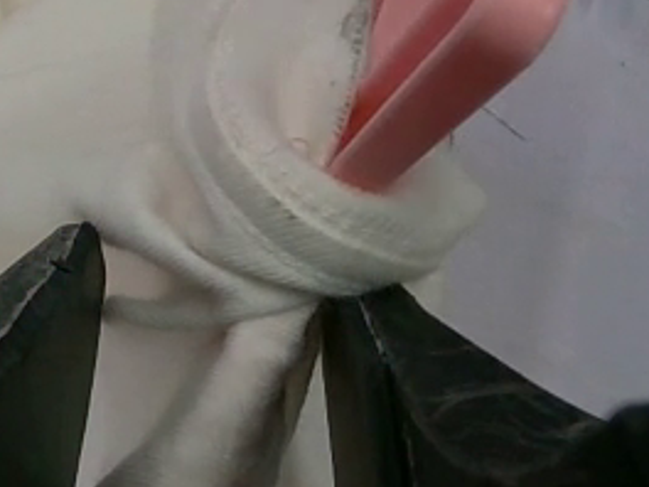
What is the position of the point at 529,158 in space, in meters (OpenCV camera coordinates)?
(0.091, -0.039, 0.440)

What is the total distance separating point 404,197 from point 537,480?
7.2 cm

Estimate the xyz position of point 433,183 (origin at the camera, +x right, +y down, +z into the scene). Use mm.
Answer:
(13, -7, 119)

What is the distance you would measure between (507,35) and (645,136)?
406 mm

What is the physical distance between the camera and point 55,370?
108mm

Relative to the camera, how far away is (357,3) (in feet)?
0.401

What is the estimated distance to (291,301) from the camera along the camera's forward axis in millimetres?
122

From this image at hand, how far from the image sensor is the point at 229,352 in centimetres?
12.6

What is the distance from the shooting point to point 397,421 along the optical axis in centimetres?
8.4

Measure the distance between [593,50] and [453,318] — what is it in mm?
149

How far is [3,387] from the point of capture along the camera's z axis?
8.9 centimetres

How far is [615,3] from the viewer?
1.537 feet

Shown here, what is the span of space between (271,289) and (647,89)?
389 mm

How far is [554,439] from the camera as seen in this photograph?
75 mm

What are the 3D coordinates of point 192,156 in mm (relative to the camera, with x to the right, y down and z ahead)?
(-16, -11, 119)

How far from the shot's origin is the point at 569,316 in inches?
17.15

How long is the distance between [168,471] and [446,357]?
0.049 metres

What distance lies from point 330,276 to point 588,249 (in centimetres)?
34.6
